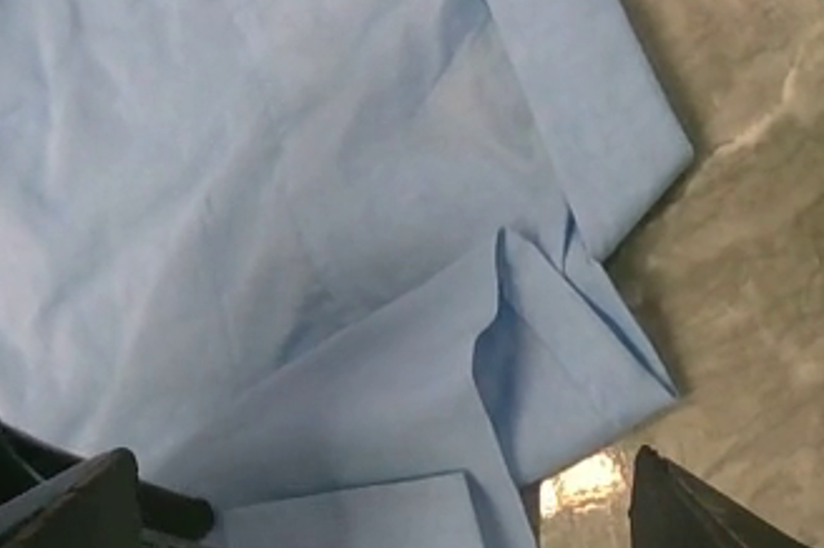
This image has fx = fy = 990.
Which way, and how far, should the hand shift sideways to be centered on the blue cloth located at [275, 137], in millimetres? 53 mm left
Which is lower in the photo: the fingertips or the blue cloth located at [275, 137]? the fingertips
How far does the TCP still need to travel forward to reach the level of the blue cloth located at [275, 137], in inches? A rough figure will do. 10 in
